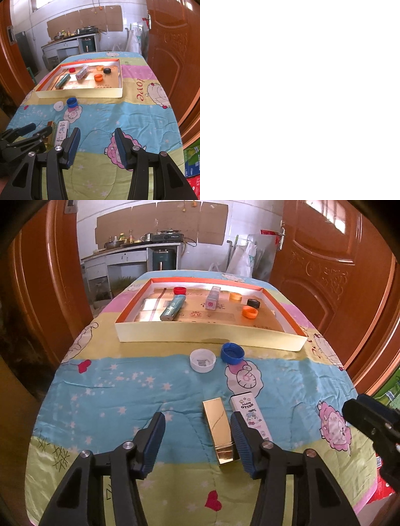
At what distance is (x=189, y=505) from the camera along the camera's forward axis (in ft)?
0.300

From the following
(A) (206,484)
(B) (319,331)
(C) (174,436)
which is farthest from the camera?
(B) (319,331)

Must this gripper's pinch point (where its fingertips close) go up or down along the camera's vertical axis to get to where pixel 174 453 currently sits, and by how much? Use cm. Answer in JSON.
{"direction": "down", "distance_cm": 3.3}

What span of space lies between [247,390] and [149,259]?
1757 mm

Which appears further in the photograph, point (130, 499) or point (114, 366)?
point (114, 366)

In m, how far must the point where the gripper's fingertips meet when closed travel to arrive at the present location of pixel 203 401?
0.027

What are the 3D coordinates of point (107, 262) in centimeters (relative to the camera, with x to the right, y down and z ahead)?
(-101.3, -124.9, 113.6)

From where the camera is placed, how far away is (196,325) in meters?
0.190

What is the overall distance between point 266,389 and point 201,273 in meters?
0.517

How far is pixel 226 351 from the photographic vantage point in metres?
0.199

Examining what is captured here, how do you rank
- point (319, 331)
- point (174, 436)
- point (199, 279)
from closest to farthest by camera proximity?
point (174, 436), point (199, 279), point (319, 331)

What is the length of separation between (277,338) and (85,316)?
346mm

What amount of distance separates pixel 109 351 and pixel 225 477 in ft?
0.685

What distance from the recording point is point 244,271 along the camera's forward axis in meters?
1.143

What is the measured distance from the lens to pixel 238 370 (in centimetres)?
18.5

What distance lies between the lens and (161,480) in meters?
0.104

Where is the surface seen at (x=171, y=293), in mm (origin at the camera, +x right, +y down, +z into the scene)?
(-64, -192, 321)

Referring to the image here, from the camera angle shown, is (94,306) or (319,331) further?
(94,306)

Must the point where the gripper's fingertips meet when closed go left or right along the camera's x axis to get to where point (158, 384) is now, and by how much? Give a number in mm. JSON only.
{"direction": "left", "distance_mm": 43}

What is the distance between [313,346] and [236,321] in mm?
174

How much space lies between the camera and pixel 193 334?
20.1cm

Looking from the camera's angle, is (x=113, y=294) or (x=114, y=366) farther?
(x=113, y=294)

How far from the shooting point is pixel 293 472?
0.198 ft

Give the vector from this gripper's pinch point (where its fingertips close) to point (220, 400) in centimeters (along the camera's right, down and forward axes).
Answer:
(2.0, -1.1, 1.0)

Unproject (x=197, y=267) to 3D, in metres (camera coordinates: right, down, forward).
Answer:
(-0.017, -1.421, 1.660)

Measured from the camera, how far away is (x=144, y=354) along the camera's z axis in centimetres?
19.1
